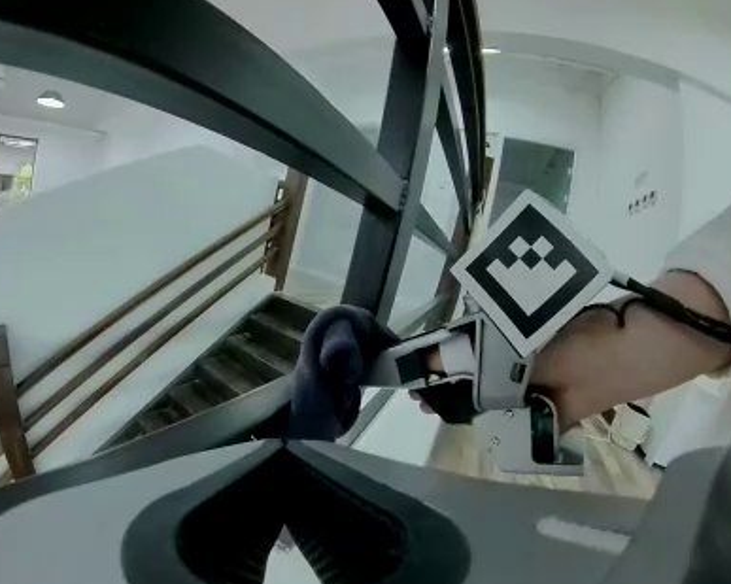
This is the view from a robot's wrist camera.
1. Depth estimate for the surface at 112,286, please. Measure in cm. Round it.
Its depth is about 110 cm.
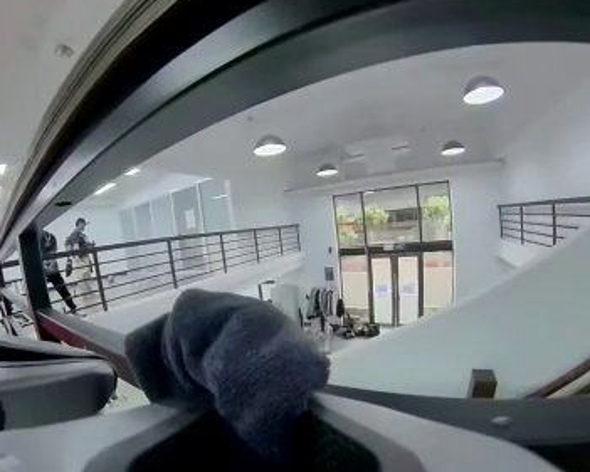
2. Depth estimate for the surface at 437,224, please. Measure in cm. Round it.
Its depth is about 733 cm.
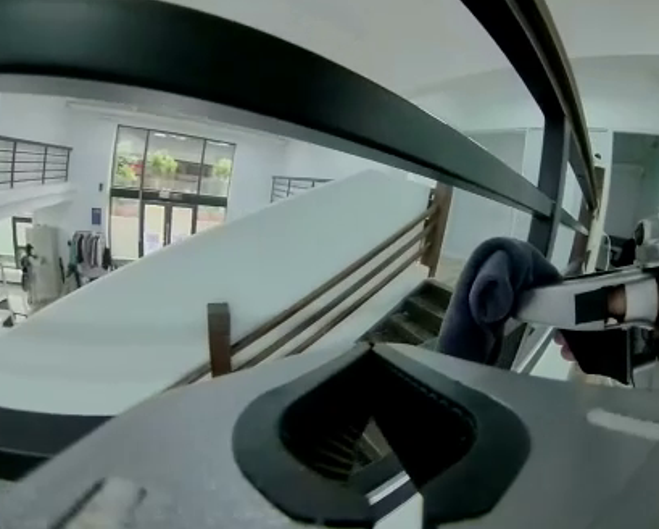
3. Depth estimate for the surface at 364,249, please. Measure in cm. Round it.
Its depth is about 201 cm.
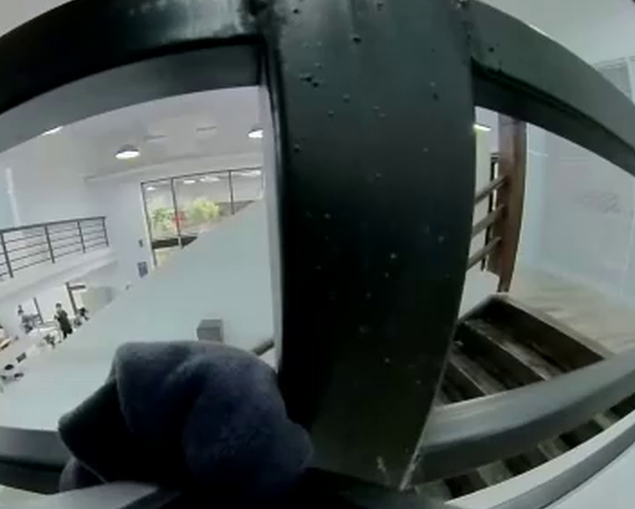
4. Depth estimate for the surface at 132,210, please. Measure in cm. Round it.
Its depth is about 695 cm.
